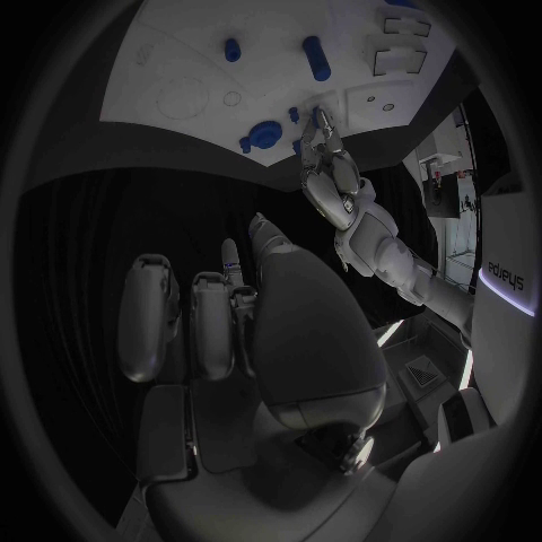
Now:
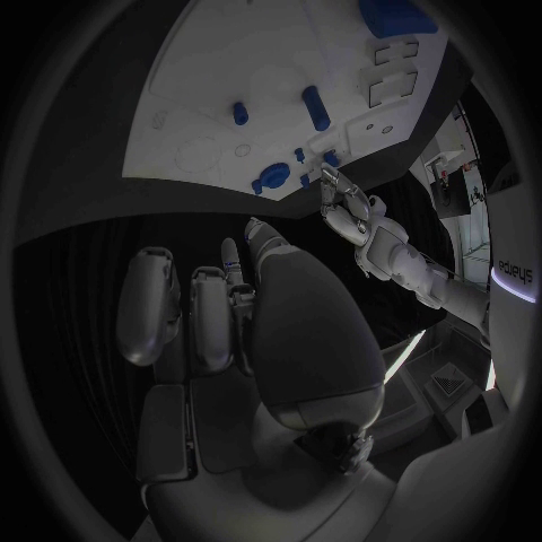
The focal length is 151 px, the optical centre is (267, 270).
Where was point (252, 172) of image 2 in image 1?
[241, 127]
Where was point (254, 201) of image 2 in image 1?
[241, 163]
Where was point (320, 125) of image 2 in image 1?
[319, 74]
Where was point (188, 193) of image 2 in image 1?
[169, 145]
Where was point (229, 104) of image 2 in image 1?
[221, 39]
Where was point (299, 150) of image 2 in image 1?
[294, 110]
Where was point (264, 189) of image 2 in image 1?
[253, 148]
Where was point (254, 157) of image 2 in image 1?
[244, 109]
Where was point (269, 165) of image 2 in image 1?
[260, 121]
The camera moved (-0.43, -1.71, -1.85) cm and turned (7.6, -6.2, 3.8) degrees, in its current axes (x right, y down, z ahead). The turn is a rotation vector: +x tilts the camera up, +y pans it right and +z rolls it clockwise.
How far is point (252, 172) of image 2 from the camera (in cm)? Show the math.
In image 1: (241, 127)
Lens distortion: too large to triangulate
Depth ≈ 26.4 cm
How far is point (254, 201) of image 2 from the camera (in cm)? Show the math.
In image 1: (241, 163)
Lens distortion: too large to triangulate
Depth ≈ 42.4 cm
